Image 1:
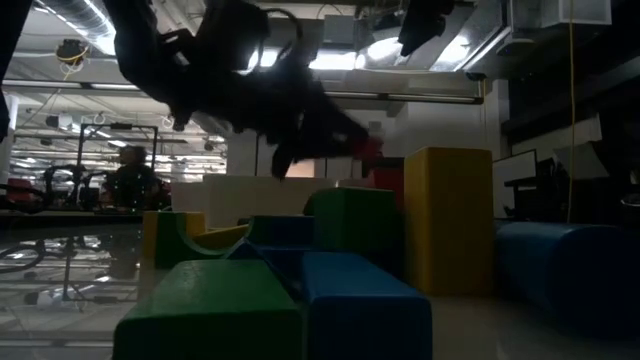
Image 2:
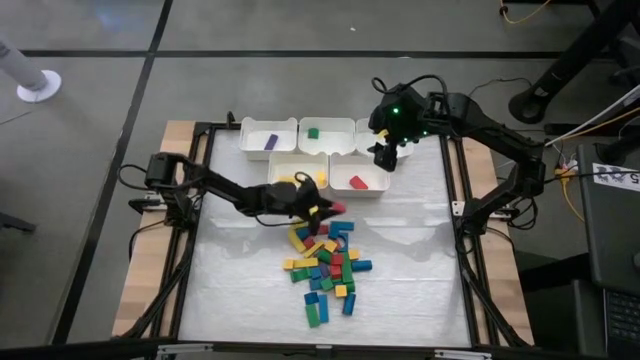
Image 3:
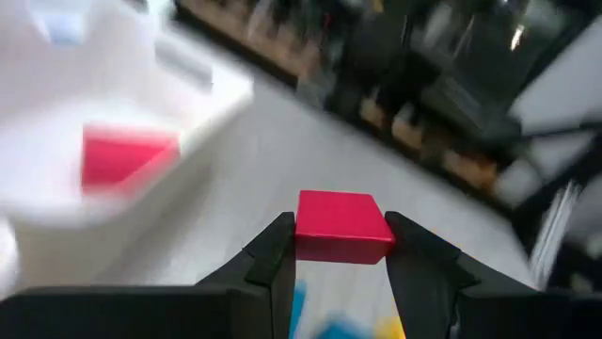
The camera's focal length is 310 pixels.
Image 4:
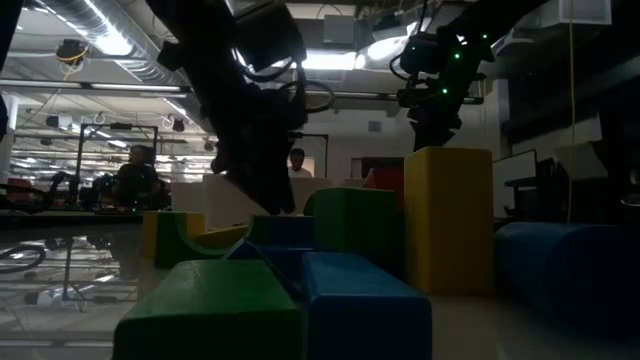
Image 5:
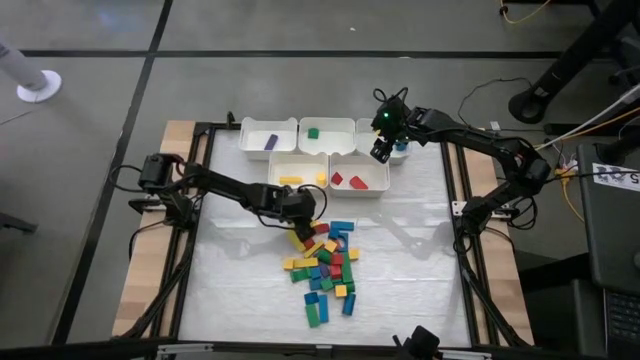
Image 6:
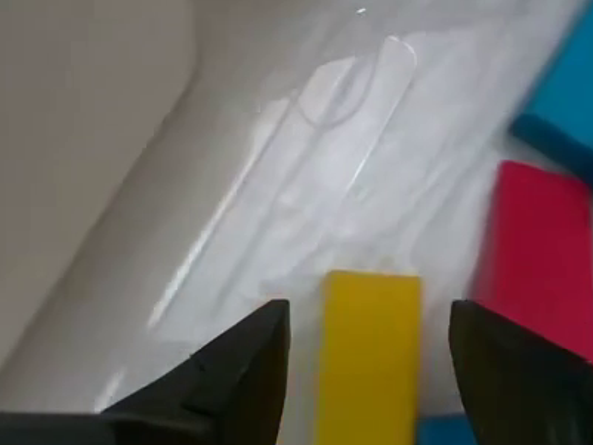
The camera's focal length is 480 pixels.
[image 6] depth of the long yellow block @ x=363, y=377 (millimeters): 122
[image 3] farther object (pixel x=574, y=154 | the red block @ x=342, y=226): pixel x=574, y=154
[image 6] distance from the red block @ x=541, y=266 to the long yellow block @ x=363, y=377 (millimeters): 57
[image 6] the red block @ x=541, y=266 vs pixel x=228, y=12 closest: red block @ x=541, y=266
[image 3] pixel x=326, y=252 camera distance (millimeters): 94
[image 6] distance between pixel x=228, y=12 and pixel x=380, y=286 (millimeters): 101
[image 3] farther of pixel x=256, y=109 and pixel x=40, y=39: pixel x=256, y=109
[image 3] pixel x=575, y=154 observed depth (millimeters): 465
